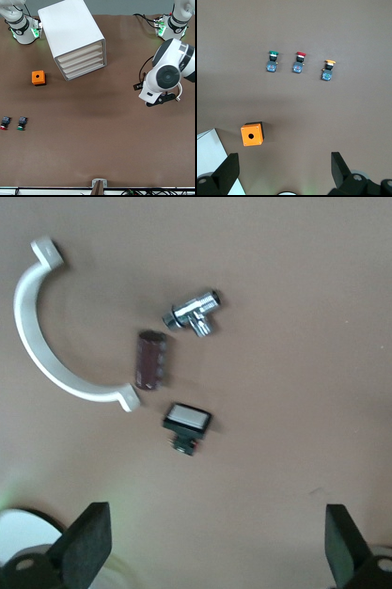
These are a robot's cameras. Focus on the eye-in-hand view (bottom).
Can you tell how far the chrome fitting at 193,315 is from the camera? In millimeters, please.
359 millimeters
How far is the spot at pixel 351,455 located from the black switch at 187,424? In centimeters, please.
18.9 centimeters
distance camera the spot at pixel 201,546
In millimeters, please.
550 millimeters
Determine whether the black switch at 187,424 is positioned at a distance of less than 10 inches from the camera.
no
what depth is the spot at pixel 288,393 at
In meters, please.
0.385 meters
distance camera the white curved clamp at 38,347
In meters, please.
0.446 meters
